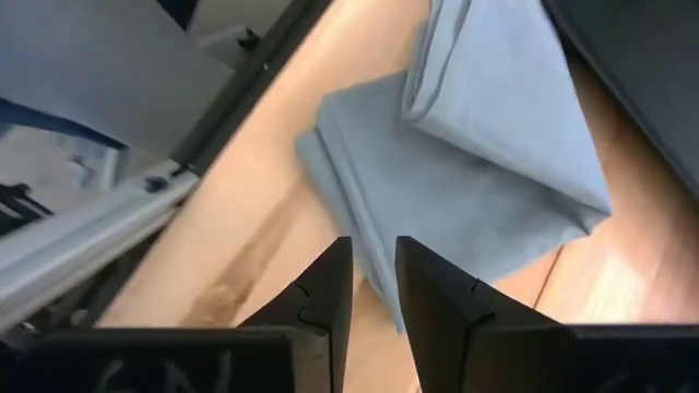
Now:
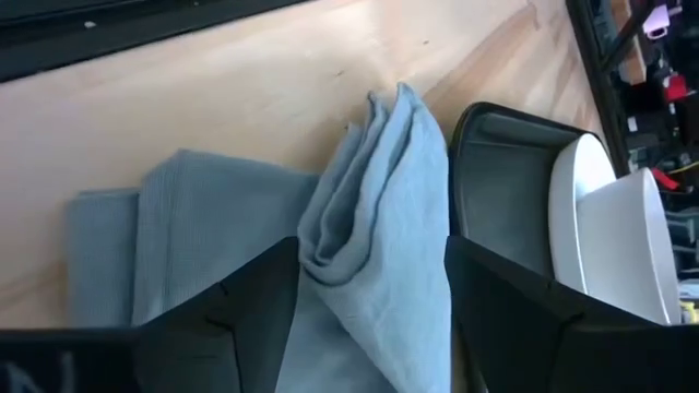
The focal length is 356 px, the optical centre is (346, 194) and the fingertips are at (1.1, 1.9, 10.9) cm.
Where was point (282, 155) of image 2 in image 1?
[393, 66]
